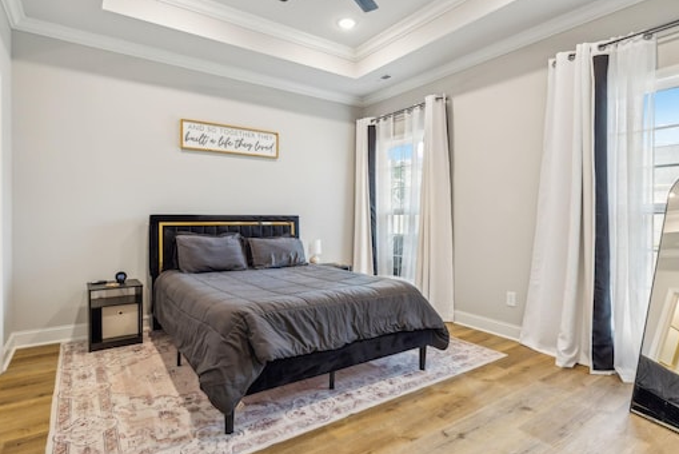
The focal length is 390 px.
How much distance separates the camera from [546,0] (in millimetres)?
2930

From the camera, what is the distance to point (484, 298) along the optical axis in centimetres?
394

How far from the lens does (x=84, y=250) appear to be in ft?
11.8

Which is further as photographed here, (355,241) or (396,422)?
(355,241)

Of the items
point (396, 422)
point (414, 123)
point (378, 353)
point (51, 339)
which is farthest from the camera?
point (414, 123)

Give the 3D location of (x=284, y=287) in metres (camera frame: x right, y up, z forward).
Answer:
(-0.40, -0.44, 2.86)

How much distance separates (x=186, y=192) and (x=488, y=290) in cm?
324

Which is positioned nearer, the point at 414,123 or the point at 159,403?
the point at 159,403

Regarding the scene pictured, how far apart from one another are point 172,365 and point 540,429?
2493 mm

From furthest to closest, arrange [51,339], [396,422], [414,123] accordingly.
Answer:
[414,123], [51,339], [396,422]

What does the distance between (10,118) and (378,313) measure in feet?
11.0

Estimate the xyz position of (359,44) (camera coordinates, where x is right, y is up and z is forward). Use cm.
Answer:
(23, 207, 435)

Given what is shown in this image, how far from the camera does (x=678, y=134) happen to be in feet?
8.59

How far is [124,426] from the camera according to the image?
2.16 meters

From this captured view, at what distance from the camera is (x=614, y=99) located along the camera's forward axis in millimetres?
2865

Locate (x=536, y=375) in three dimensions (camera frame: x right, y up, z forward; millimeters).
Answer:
(1430, -1072, 2887)

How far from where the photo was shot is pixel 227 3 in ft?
11.4

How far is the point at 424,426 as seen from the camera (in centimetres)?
221

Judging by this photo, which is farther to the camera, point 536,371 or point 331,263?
point 331,263

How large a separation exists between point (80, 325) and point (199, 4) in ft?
10.1

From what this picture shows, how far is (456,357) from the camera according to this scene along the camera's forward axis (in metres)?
3.22

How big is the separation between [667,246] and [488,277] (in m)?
1.56

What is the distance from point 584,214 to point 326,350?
2213 millimetres
